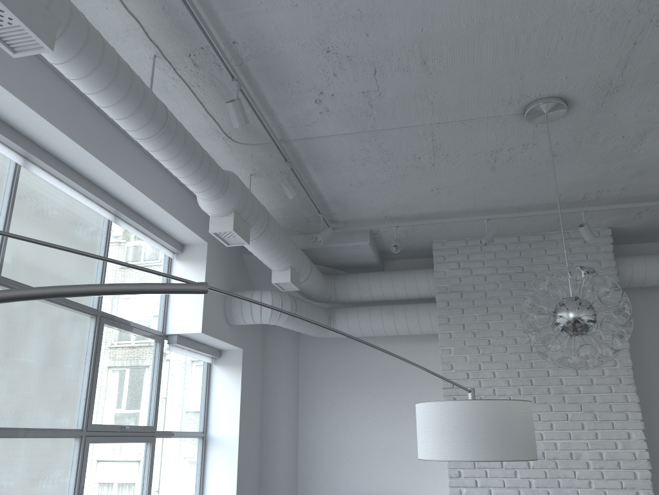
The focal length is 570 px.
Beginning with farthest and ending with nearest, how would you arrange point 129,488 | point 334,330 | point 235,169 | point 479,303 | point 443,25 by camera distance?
point 129,488
point 479,303
point 235,169
point 443,25
point 334,330

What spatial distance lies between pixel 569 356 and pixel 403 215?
7.93 ft

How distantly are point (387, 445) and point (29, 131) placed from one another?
14.3ft

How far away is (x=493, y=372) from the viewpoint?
5.22 m

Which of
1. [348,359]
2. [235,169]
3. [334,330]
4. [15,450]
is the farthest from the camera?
[15,450]

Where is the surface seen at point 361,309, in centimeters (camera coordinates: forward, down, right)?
(582, 63, 33)

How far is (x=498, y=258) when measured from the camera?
5546 mm

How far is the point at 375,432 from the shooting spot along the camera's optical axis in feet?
19.2

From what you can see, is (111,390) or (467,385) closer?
(467,385)

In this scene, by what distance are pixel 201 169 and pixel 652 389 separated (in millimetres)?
4732

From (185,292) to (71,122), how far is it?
2.26 meters

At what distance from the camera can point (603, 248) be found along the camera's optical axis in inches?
210

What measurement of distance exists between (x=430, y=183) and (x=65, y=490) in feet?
66.7

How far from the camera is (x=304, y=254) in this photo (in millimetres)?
5120

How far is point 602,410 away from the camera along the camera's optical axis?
4.93 m

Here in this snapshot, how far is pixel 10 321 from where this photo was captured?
18.4 metres

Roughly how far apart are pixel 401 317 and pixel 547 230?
5.38ft

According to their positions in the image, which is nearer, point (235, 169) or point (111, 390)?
point (235, 169)

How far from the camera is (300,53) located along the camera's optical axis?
2.94 metres

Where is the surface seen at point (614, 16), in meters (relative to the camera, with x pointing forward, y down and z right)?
(2.70, -1.09, 1.35)

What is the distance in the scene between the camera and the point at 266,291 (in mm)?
5180

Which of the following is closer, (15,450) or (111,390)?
(15,450)

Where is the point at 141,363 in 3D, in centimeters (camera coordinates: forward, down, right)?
(3379, 684, -1111)
